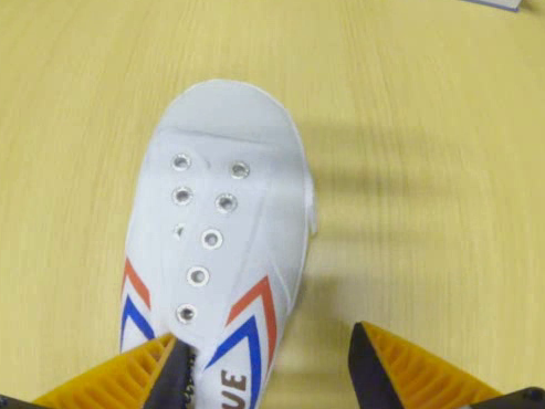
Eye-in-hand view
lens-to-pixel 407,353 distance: 4.7 in
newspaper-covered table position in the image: no newspaper-covered table in this image
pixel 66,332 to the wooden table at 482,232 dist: 9.6 in
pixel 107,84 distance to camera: 8.7 in
